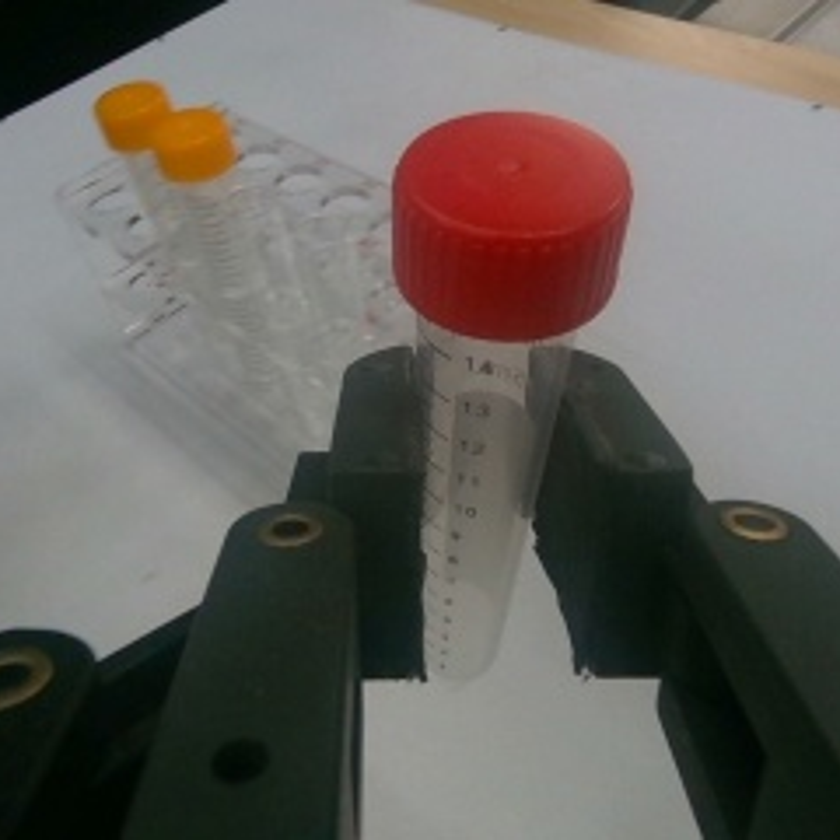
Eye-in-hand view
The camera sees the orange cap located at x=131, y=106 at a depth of 20.7 centimeters.
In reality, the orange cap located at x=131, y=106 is 2.0 centimeters wide.
